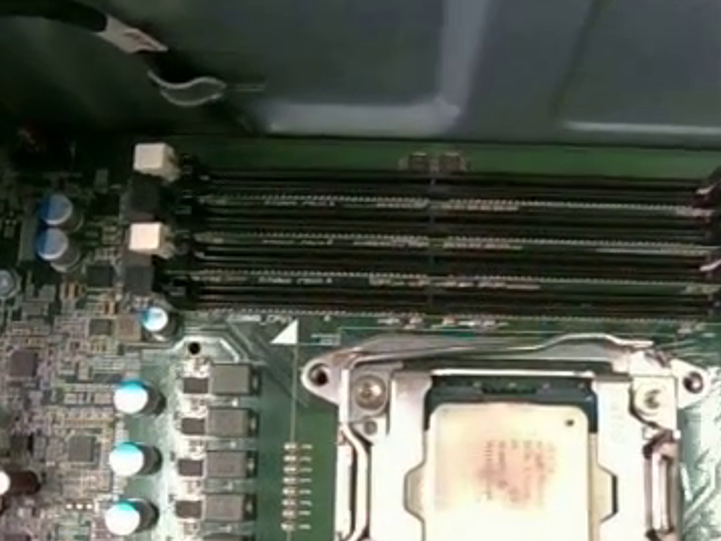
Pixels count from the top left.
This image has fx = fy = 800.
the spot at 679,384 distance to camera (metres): 0.194
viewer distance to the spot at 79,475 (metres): 0.197
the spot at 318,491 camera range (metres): 0.193
